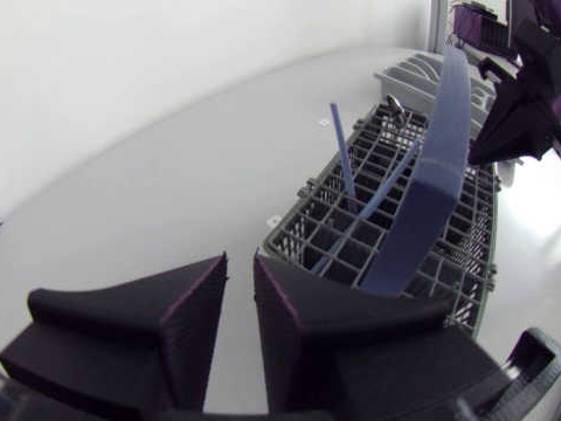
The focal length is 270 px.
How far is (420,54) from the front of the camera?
572mm

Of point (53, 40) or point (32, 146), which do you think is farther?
point (32, 146)

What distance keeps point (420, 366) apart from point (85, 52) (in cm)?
56.7

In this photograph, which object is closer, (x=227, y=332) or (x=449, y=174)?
(x=449, y=174)

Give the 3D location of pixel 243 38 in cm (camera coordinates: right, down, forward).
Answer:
(-7.6, -40.9, 53.1)

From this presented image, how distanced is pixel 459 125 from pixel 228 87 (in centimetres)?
61.3

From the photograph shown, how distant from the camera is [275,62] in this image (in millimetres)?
636

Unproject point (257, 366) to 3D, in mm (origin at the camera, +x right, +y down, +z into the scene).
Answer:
(-17, 146, 216)

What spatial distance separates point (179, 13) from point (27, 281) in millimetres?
574

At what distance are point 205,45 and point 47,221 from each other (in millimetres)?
491

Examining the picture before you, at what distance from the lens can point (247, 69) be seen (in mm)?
596

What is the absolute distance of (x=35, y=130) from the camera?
0.329 meters

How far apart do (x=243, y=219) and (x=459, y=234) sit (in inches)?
9.64

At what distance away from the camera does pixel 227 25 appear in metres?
0.484

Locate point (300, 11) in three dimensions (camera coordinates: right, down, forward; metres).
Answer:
(0.076, -0.541, 0.578)

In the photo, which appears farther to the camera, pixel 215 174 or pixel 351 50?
pixel 351 50

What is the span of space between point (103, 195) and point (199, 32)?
39.3 centimetres

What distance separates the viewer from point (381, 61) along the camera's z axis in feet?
2.187

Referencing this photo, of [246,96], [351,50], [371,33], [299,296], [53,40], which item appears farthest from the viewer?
[371,33]

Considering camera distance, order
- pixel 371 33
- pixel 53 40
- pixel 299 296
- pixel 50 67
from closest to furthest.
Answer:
1. pixel 299 296
2. pixel 53 40
3. pixel 50 67
4. pixel 371 33

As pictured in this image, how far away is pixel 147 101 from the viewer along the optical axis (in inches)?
18.76

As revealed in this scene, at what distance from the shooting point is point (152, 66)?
0.435 m

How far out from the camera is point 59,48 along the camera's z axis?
0.914 ft
